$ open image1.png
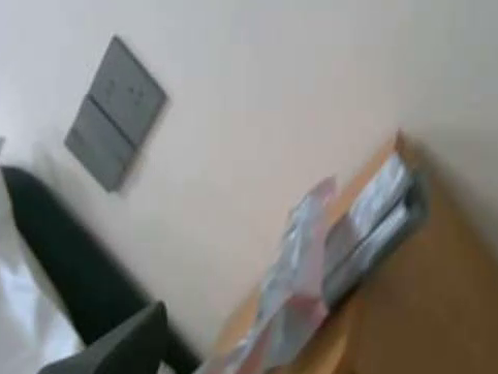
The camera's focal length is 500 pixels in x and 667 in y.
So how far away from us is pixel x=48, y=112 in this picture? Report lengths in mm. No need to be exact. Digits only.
819
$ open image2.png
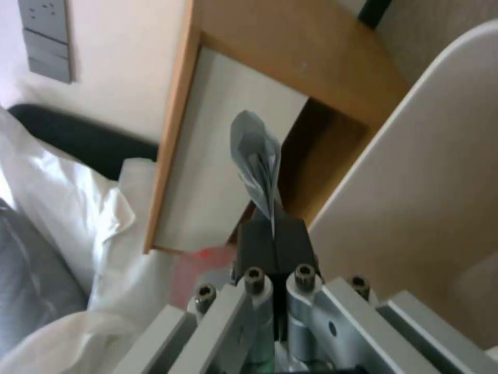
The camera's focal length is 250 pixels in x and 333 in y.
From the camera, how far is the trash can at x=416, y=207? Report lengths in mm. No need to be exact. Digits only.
264
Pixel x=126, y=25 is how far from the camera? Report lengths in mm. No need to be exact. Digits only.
577
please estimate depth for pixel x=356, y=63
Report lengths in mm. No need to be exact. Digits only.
446
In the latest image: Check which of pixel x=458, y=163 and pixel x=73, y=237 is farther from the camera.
pixel x=73, y=237
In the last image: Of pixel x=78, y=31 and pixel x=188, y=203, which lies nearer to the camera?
pixel x=188, y=203
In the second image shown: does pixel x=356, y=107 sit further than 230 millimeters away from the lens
Yes.
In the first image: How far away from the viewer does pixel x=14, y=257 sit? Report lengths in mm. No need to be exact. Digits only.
812
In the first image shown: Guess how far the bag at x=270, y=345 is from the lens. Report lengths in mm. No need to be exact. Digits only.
379
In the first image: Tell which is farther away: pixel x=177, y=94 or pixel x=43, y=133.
pixel x=43, y=133
